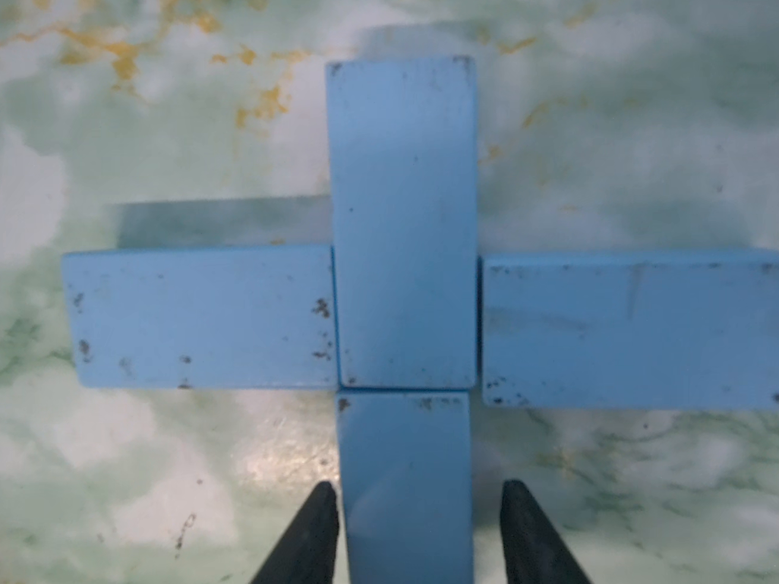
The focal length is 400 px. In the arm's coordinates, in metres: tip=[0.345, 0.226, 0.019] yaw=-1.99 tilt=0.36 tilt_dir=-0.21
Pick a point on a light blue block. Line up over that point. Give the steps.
Light blue block: at (404, 432)
Where the gripper would land: (410, 504)
Offset right in the image ~ -0.001 m
Offset up in the image ~ 0.022 m
Image right, in the arm's axes = (cos(yaw), sin(yaw)) = (cos(-1.99), sin(-1.99)) = (-0.407, -0.913)
Image up, in the arm's axes = (-sin(yaw), cos(yaw)) = (0.913, -0.407)
Move = offset right * image right + offset up * image up = -0.001 * (-0.407, -0.913) + 0.022 * (0.913, -0.407) = (0.020, -0.008) m
Goal = tip + move = (0.345, 0.226) + (0.020, -0.008) = (0.365, 0.218) m
Distance to move = sqrt(0.020**2 + (-0.008)**2) = 0.022 m
Lined up to begin with (within 0.02 m)? 0.022 >= 0.02, so no
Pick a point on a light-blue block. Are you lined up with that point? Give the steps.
Light-blue block: at (214, 318)
Where the gripper would land: (410, 504)
Offset right in the image ~ -0.043 m
Offset up in the image ~ 0.043 m
Image right, in the arm's axes = (cos(yaw), sin(yaw)) = (cos(-1.99), sin(-1.99)) = (-0.407, -0.913)
Image up, in the arm's axes = (-sin(yaw), cos(yaw)) = (0.913, -0.407)
Move = offset right * image right + offset up * image up = -0.043 * (-0.407, -0.913) + 0.043 * (0.913, -0.407) = (0.057, 0.022) m
Goal = tip + move = (0.345, 0.226) + (0.057, 0.022) = (0.402, 0.248) m
Distance to move = sqrt(0.057**2 + 0.022**2) = 0.061 m
Lined up (within 0.02 m)? 0.061 >= 0.02, so no
